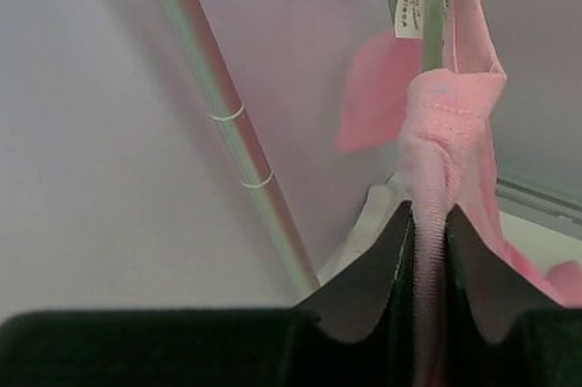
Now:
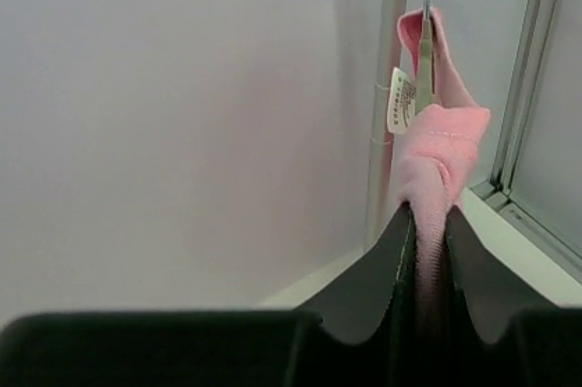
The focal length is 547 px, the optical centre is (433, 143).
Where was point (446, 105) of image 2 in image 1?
moved
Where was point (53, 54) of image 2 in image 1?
out of view
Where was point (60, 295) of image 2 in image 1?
out of view
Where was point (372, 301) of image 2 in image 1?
on the gripper
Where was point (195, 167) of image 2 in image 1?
hidden
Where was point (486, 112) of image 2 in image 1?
moved
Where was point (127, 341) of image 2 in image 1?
on the gripper
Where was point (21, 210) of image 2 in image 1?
out of view
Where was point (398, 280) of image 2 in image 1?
on the gripper
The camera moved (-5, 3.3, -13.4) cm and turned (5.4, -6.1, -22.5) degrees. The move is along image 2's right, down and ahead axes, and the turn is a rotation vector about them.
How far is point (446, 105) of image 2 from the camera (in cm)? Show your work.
Same point in image 1: it moved, so can't triangulate
Estimated depth ≈ 18.0 cm
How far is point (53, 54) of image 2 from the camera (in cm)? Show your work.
Same point in image 1: out of view, so can't triangulate
Estimated depth ≈ 36.4 cm
